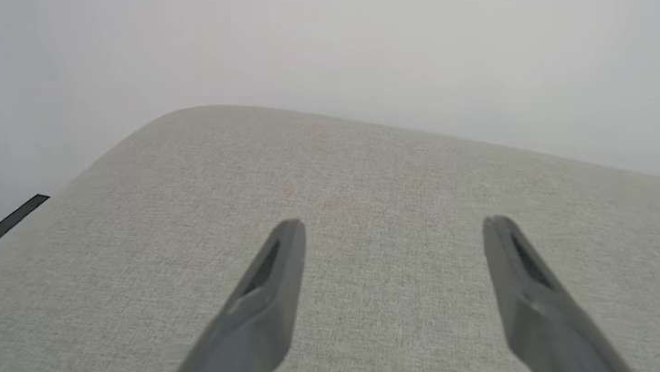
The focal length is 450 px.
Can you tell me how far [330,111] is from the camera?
658 millimetres

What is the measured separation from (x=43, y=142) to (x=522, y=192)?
815 millimetres

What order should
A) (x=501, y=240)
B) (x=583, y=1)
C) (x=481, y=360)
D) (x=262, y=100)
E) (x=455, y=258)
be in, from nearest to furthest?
(x=501, y=240), (x=481, y=360), (x=455, y=258), (x=583, y=1), (x=262, y=100)

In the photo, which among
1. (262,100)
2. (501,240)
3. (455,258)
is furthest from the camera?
(262,100)

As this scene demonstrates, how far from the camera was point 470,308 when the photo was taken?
0.26 m

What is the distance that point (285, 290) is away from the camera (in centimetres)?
8.7

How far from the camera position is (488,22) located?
21.59 inches

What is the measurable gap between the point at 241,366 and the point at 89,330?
0.22 m

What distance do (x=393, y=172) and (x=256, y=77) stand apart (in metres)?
0.34

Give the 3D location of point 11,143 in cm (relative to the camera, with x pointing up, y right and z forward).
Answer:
(7.6, -56.0, 85.6)

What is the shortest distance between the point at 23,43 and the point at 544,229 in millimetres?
782

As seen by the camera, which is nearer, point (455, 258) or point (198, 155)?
point (455, 258)

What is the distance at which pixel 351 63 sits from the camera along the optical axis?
614 mm

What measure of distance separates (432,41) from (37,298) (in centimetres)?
49.4

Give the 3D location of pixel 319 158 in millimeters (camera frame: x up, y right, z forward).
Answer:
(26, -10, 406)

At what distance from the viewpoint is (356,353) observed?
239mm

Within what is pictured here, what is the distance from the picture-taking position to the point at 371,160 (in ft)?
1.33

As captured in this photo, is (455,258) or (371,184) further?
(371,184)

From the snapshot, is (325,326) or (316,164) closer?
(325,326)

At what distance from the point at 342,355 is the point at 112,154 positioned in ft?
0.98

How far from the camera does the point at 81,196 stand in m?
0.37

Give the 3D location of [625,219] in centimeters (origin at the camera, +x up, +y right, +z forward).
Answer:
(-2.9, 24.4, 34.2)

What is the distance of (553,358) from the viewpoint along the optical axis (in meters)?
0.07
